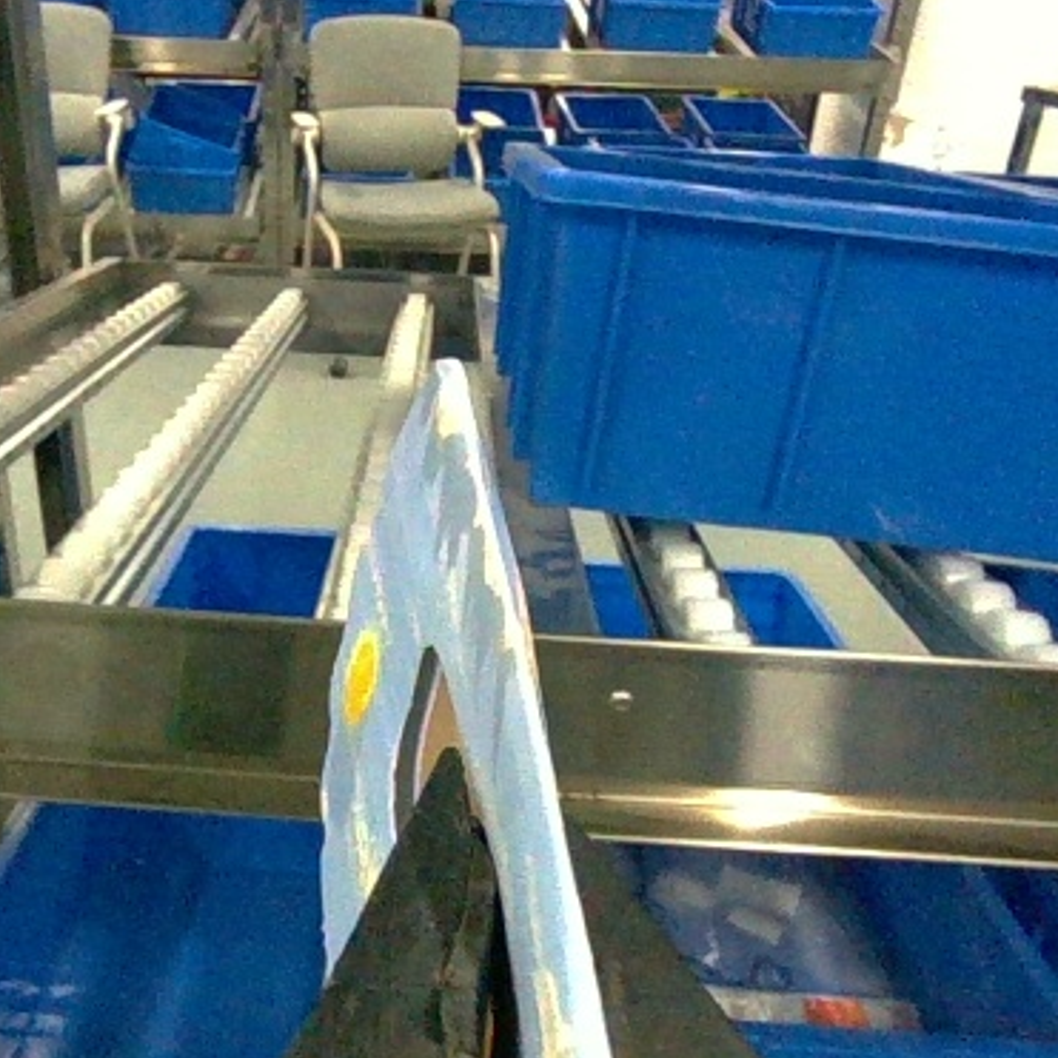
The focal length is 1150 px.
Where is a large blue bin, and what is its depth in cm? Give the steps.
Pixel: (865, 355)
Edge pixels: (867, 538), (907, 207)
Span in the image = sqrt((907 - 867)^2 + (538 - 207)^2) = 333 px
Physical span ≈ 17.5 cm
Depth = focal length * physical span / span in the image = 1150 * 17.5 / 333 = 60.4 cm
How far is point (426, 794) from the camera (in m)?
0.085
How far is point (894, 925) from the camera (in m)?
1.060
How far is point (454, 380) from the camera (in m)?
0.130
